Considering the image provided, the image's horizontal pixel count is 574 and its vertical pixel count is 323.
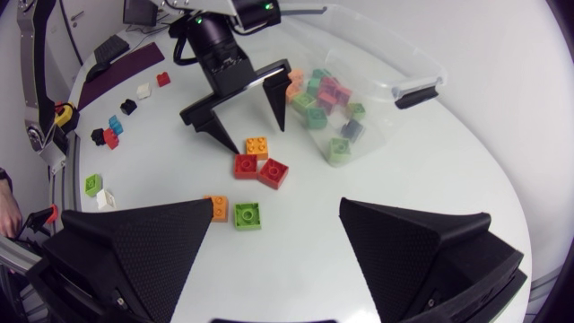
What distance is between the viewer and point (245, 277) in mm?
213

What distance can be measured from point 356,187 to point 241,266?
19.9 centimetres

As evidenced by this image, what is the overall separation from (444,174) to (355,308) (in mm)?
304

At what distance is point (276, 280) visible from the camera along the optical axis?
21.3cm

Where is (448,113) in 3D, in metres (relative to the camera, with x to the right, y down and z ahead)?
(0.490, -0.109, 0.430)

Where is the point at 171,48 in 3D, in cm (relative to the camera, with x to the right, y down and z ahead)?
(-37.9, -36.5, 58.3)

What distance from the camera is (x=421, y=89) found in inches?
7.28

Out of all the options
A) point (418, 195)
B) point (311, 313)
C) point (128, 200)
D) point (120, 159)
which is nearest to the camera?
point (311, 313)

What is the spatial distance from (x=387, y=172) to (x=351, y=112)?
0.161 metres

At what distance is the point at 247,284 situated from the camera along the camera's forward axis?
20.8 cm

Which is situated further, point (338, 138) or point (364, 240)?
point (338, 138)

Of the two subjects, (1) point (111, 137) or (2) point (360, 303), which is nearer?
(2) point (360, 303)

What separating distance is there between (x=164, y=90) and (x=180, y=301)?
44.5 cm

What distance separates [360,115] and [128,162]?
382 mm

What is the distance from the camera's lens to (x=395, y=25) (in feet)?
1.515

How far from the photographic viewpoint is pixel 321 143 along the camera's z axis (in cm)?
31.0

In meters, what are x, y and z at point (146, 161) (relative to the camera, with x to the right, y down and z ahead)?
(-0.233, 0.017, 0.306)

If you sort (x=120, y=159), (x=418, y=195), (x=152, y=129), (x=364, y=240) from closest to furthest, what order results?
(x=364, y=240) → (x=418, y=195) → (x=120, y=159) → (x=152, y=129)

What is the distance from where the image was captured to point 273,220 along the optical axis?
10.27 inches

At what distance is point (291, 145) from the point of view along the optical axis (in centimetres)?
33.6

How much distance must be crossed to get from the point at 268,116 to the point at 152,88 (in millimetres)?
325

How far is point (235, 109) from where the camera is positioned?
0.385 metres

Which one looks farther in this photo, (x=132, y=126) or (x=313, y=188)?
(x=132, y=126)
